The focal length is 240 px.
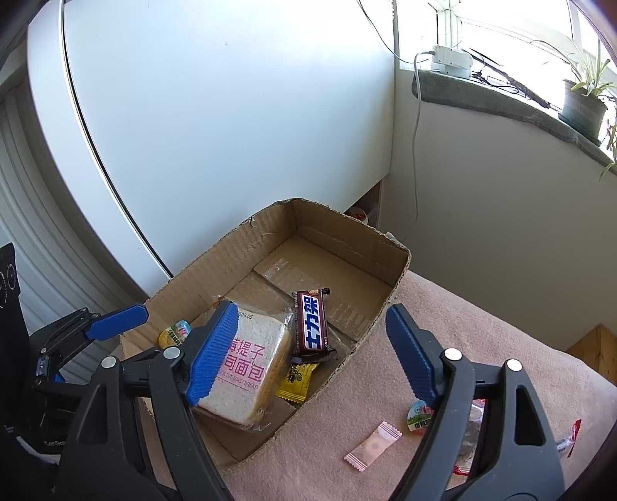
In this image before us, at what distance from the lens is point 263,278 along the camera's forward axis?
0.273 meters

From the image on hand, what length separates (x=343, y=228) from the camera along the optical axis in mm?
255

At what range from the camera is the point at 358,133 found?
1.495ft

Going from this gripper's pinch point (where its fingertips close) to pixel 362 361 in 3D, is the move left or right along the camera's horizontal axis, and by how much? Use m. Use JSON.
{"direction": "right", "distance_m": 0.048}

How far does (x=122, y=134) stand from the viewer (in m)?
0.152

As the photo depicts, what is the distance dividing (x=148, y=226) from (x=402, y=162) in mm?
611

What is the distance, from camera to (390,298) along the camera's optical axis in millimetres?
172

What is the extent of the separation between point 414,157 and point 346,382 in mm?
569

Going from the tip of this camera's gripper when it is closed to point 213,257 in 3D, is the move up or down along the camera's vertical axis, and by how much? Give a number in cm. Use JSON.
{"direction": "up", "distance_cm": 2.1}

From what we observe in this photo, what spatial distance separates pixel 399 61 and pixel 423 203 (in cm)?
39.9

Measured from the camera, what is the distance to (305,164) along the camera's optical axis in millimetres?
379

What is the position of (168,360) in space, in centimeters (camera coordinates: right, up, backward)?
(-4.9, -4.1, -6.4)

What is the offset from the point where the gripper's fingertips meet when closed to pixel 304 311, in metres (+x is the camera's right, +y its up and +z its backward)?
(-0.006, -0.026, -0.082)

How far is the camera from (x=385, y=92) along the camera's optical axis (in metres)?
0.460

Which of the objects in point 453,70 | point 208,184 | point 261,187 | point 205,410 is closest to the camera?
point 205,410

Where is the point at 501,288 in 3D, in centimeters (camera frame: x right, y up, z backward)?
(58.4, -13.9, -53.8)

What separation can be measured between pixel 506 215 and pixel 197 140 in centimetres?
65.7

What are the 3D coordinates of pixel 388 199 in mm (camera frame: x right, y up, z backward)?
(245, 134, -704)

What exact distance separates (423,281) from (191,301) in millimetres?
261

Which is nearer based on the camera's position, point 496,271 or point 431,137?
point 431,137

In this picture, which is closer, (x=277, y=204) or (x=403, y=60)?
(x=277, y=204)

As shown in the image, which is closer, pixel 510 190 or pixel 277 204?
pixel 277 204

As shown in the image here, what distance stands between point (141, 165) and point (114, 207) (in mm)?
51

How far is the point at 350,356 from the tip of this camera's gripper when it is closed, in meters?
0.052

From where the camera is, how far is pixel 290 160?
13.78 inches

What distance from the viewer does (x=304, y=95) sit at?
305 mm

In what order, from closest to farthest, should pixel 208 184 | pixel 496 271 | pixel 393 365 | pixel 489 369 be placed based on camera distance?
1. pixel 489 369
2. pixel 393 365
3. pixel 208 184
4. pixel 496 271
